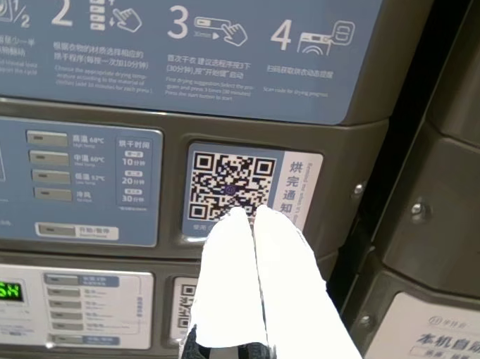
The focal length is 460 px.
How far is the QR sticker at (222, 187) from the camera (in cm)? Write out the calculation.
True span ≈ 6.2 cm
Endpoints: (191, 185), (271, 191)
Span in pixels = √((271 - 191)² + (191 - 185)²) = 80 px
Depth = focal length × true span / span in pixels = 460 × 6.2 / 80 = 35.6 cm
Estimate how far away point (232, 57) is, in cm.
28.8
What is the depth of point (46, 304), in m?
0.415
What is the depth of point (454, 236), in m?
0.371
